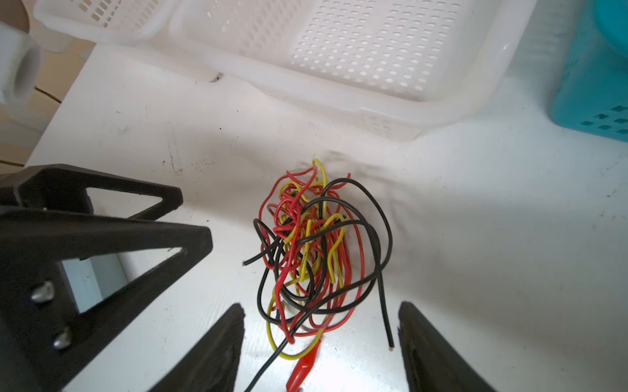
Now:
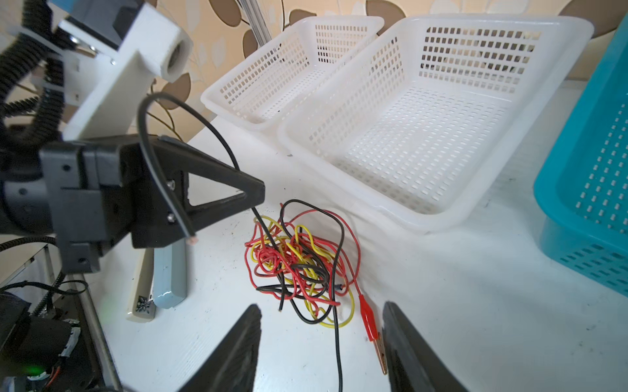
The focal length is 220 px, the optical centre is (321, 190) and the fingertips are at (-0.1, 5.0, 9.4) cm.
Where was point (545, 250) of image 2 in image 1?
[556, 118]
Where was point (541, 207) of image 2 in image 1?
[603, 32]
